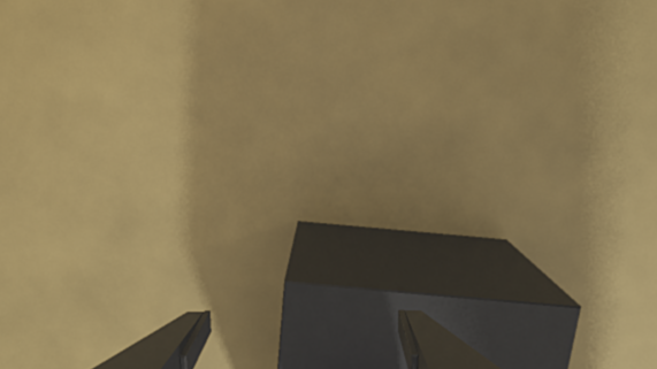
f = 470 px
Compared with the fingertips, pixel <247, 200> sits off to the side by 5 centimetres left.
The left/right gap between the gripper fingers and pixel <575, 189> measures 17 centimetres right.
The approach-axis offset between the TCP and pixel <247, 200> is 16 centimetres.
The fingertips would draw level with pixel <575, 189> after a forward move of 16 centimetres.
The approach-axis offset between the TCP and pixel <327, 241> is 12 centimetres.
